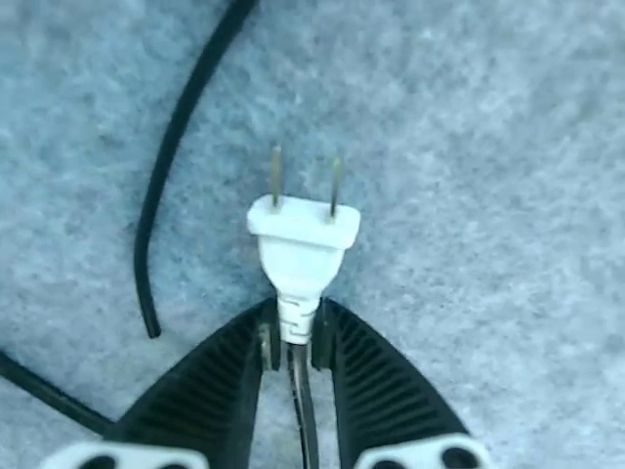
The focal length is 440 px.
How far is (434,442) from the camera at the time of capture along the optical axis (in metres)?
0.077

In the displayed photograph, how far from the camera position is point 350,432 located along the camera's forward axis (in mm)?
84

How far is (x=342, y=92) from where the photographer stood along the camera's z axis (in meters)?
0.092

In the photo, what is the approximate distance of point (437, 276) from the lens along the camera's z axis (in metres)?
0.111

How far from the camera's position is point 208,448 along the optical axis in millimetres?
80

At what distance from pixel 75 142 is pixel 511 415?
5.38 inches

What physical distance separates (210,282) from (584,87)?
0.314 feet

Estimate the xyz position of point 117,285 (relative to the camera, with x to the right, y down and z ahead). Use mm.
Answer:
(-52, 13, 112)

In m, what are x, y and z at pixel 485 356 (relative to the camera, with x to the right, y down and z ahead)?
(0.045, 0.033, 0.122)

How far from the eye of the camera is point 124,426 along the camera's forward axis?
8.1cm

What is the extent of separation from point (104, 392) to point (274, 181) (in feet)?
0.272

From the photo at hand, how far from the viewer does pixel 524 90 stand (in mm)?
92

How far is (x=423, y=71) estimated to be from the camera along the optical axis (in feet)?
0.297

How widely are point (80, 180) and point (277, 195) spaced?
45mm

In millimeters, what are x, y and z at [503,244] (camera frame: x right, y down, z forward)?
(44, 2, 108)

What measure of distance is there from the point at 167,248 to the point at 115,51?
1.76 inches

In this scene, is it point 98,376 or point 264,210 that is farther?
point 98,376

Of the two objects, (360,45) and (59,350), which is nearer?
(360,45)

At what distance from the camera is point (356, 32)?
0.286 feet

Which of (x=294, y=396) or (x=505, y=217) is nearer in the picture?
(x=505, y=217)

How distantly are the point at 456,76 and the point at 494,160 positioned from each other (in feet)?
0.068
